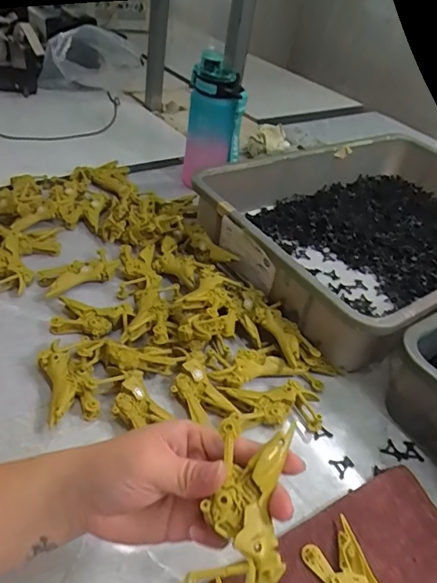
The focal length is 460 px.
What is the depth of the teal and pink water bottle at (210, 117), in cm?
76.8
